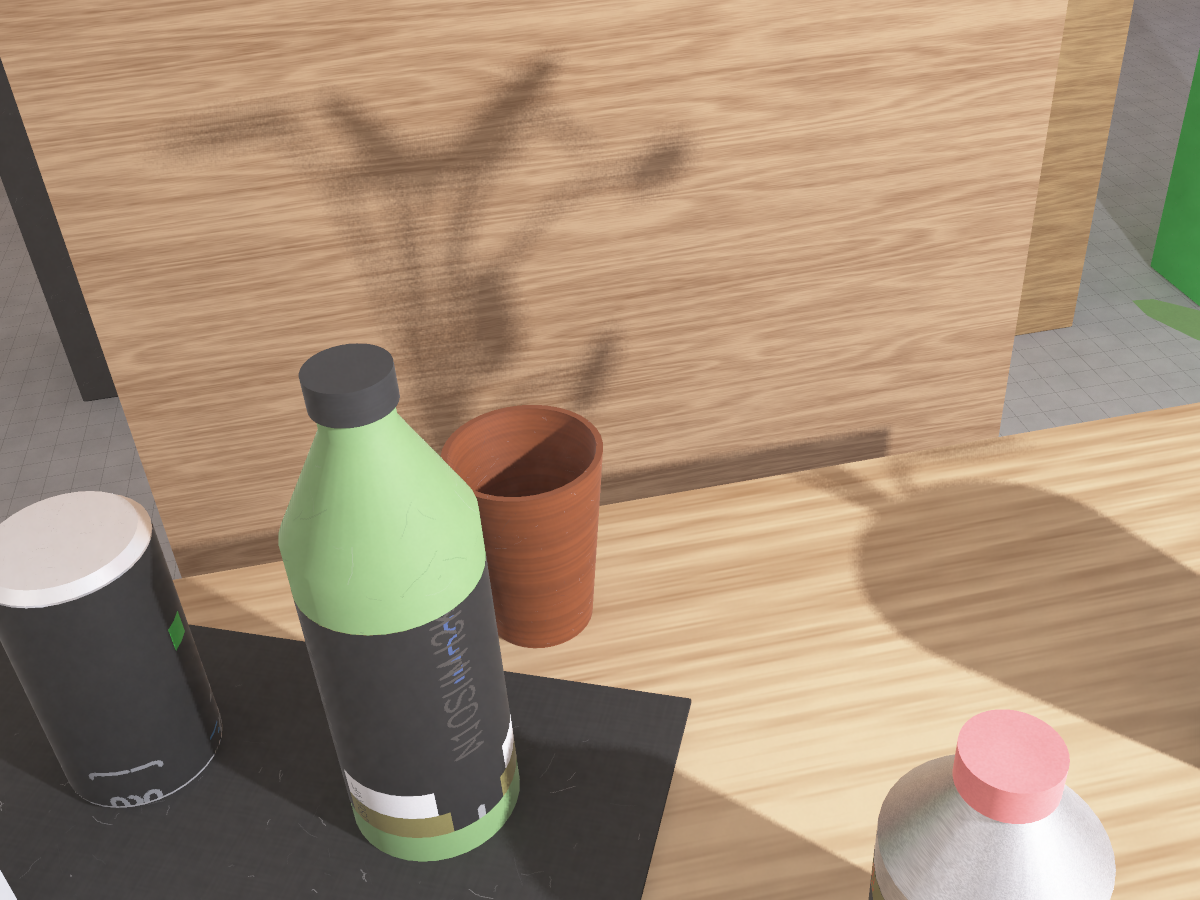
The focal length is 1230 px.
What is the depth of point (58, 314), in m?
1.844
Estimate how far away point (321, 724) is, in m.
0.547
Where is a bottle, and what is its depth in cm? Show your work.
Location: (398, 617)
Edges: (301, 627), (488, 575)
Span in pixels = √((488 - 301)² + (627 - 575)²) = 194 px
Actual span ≈ 6.6 cm
Distance = focal length · actual span / span in pixels = 1230 · 6.6 / 194 = 41.8 cm
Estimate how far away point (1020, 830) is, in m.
0.343
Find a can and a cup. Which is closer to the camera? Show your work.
Can: pixel (105, 648), depth ≈ 46.4 cm
Cup: pixel (535, 528), depth ≈ 52.7 cm
Comparison: 46.4 < 52.7
Closer to the camera: can
